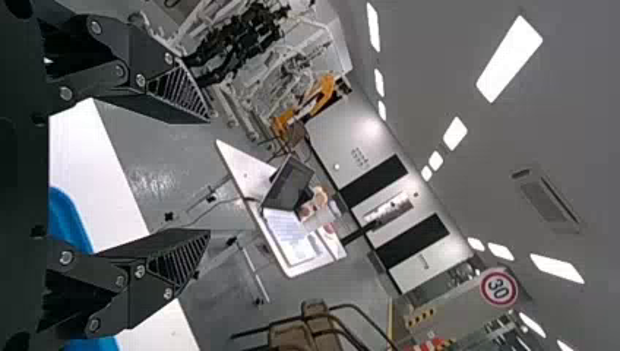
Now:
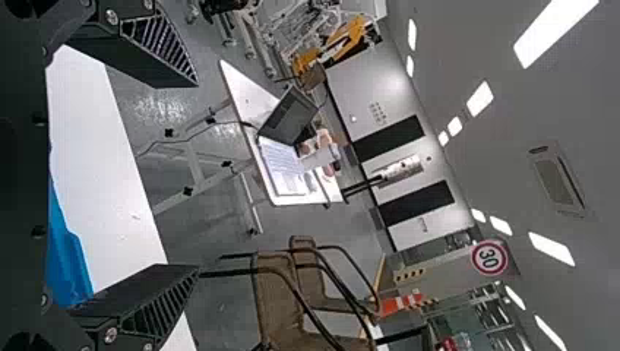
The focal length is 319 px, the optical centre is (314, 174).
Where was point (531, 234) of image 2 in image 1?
[533, 256]
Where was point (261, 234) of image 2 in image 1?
[267, 303]
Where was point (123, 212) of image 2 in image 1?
[162, 331]
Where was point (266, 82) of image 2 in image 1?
[251, 146]
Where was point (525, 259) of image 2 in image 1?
[533, 283]
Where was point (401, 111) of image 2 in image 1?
[381, 153]
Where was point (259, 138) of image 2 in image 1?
[263, 210]
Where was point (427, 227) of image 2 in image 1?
[428, 263]
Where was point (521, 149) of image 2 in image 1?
[504, 175]
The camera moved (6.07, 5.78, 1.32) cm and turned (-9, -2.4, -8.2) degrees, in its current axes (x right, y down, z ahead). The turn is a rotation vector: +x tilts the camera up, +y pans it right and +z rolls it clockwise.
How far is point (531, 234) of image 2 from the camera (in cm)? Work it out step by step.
In image 1: (533, 256)
Lens distortion: small
Without the rotation = (533, 256) rotated by (9, 2.4, 8.2) degrees = (535, 237)
Disparity in x = 535 − 531 = 4 px, too small to triangulate
Estimated depth ≈ 513.3 cm
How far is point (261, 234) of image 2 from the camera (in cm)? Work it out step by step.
In image 1: (267, 303)
Lens distortion: small
Without the rotation = (267, 303) rotated by (9, 2.4, 8.2) degrees = (269, 241)
Disparity in x = 269 − 261 = 8 px, too small to triangulate
Estimated depth ≈ 244.6 cm
